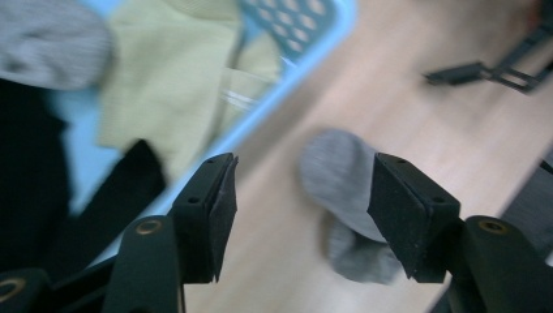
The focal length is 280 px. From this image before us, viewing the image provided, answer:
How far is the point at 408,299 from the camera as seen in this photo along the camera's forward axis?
0.23 metres

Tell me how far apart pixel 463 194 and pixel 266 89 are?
19.2 centimetres

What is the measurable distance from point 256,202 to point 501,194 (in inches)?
8.46

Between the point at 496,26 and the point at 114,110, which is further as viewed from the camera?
the point at 496,26

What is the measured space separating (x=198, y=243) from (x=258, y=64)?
15.5 cm

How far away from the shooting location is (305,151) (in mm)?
216

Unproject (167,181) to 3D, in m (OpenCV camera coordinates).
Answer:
(-0.074, 0.017, 0.193)

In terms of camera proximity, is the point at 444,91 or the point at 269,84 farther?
the point at 444,91

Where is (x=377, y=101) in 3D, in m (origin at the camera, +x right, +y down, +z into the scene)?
(0.083, -0.046, 0.232)

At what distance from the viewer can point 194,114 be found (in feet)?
0.62

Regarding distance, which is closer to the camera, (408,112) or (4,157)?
(4,157)

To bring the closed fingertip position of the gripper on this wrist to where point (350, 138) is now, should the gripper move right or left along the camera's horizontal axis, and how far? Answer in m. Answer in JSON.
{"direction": "right", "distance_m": 0.047}

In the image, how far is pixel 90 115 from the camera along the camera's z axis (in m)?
0.20

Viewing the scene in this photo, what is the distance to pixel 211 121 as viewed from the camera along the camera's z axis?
0.598 ft

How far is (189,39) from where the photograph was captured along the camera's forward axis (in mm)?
195

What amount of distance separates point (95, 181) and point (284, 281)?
15.4 cm

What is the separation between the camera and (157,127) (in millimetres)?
195

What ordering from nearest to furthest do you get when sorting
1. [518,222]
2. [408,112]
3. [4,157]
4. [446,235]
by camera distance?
[446,235] < [4,157] < [408,112] < [518,222]

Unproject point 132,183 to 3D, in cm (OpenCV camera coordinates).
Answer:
(-9.5, 1.7, 18.6)

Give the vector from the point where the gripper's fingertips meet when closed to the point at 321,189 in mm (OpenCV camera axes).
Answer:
(24, 17, 98)

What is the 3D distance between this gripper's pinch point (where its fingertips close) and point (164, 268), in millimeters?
68

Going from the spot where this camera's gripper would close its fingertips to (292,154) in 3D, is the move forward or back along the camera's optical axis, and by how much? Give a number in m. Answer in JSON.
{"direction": "forward", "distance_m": 0.106}

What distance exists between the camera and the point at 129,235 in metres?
0.07

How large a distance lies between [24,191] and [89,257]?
61 millimetres

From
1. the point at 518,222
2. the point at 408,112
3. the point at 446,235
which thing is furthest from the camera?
the point at 518,222

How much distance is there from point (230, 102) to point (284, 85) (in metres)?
0.06

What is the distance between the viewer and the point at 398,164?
0.09 m
